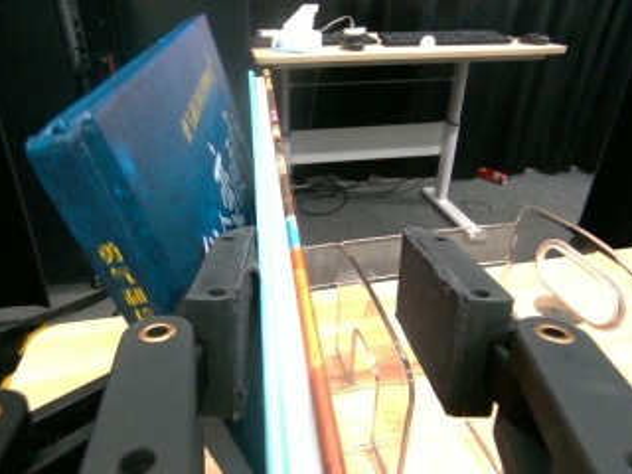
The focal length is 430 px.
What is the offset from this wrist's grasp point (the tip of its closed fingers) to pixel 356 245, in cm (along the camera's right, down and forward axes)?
(2.9, -0.1, 23.4)

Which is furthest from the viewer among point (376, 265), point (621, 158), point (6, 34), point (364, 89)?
point (364, 89)

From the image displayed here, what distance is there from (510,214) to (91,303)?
1.789 metres

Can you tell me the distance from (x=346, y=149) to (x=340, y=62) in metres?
0.609

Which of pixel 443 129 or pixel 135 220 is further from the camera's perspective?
pixel 443 129

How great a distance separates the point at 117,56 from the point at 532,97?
6.395 feet

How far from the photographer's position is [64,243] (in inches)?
54.52

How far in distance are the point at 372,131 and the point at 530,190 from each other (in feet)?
3.107

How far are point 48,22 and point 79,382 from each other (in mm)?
1082

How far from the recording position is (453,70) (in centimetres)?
196.6

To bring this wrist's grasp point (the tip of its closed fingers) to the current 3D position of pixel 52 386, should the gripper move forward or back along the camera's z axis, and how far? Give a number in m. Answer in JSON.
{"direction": "forward", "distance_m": 0.254}

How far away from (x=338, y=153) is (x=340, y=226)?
32.0 centimetres

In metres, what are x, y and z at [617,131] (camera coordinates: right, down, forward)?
(0.871, -0.307, 1.293)

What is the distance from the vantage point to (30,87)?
3.681 feet

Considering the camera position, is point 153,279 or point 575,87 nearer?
point 153,279

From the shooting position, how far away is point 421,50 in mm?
1361

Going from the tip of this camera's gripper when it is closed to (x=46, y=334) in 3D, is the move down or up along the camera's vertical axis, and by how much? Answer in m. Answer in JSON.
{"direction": "down", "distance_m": 0.093}

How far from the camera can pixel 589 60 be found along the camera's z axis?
7.103ft

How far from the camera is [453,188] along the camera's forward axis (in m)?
2.254

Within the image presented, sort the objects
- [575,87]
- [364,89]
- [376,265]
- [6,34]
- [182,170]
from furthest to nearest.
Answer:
1. [575,87]
2. [364,89]
3. [6,34]
4. [376,265]
5. [182,170]

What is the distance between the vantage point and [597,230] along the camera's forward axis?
1.445 meters

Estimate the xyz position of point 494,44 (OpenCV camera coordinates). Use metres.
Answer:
(0.580, -0.629, 1.431)

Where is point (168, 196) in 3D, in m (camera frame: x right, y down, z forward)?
(-0.037, -0.010, 0.107)

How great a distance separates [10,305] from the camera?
3.833 ft

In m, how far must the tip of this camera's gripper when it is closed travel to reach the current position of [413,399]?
0.160

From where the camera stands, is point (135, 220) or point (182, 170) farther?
point (182, 170)

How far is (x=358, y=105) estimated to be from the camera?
195.3 centimetres
